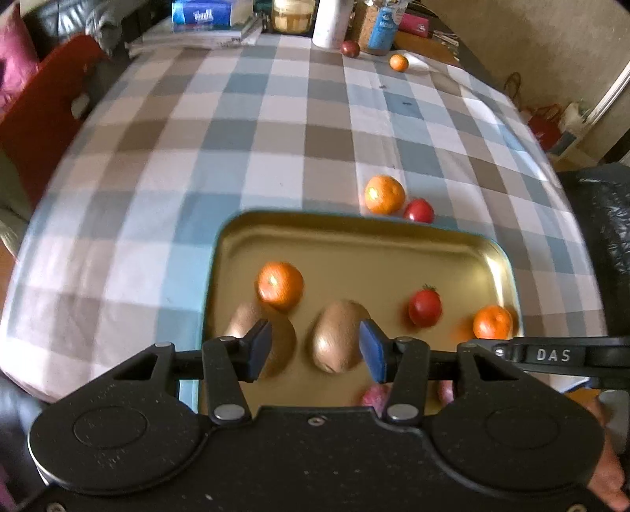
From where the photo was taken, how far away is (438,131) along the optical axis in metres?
0.417

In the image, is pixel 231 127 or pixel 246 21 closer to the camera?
pixel 231 127

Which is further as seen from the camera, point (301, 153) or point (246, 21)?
point (246, 21)

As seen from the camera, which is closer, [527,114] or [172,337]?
[172,337]

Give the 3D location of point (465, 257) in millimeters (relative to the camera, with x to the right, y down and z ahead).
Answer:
(171, 1, 311)

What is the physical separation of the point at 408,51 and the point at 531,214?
1.441ft

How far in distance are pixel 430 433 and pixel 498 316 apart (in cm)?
25.6

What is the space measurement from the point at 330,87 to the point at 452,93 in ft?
0.901

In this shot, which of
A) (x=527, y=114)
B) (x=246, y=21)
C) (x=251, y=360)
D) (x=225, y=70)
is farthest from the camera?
(x=527, y=114)

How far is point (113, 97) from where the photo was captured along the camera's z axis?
351mm

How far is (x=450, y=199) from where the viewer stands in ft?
1.158

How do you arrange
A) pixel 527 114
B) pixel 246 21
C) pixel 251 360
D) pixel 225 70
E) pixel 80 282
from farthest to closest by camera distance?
pixel 527 114
pixel 246 21
pixel 225 70
pixel 80 282
pixel 251 360

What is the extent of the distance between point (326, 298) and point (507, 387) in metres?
0.211

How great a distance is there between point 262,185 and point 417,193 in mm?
187

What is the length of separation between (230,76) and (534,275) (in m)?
0.550

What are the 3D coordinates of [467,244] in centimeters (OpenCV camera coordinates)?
(17.1, -1.4, 30.5)

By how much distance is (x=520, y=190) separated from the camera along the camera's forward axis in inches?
15.74

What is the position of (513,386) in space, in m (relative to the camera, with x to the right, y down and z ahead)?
(0.052, 0.035, 0.060)

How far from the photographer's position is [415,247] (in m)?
0.304

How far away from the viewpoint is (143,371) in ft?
0.256

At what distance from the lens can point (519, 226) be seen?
360mm

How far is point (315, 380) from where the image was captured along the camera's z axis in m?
0.235

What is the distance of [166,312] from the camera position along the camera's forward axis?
23.7 centimetres
